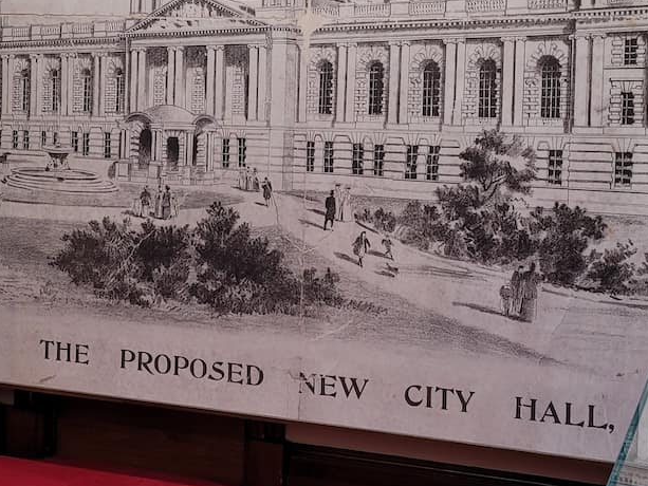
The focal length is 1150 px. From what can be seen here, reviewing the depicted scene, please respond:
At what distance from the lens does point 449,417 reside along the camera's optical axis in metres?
5.00

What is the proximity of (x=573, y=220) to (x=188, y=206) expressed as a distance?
1.76m

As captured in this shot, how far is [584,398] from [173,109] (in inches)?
87.7

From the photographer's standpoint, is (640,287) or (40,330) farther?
(40,330)

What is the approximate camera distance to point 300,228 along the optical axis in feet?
16.9

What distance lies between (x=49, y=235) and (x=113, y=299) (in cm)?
46

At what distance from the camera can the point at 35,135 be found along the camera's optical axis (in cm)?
557

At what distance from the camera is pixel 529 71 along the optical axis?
4.73m

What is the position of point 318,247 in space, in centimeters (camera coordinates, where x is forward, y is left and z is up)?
(511, 2, -2)

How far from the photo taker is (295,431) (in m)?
5.44

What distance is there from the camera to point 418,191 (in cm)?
493

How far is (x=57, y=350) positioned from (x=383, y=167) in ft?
6.21

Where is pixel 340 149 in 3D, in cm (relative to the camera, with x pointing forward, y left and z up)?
(505, -7, 41)

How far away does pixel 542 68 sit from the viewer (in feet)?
15.4

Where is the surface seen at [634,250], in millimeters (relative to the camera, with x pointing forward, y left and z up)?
(4651, -1249, -28)

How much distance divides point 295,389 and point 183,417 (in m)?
0.76

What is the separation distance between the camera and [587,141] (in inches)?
184

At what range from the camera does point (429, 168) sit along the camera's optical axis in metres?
4.91

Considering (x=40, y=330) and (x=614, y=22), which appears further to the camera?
(x=40, y=330)

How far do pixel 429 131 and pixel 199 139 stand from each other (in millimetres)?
1096
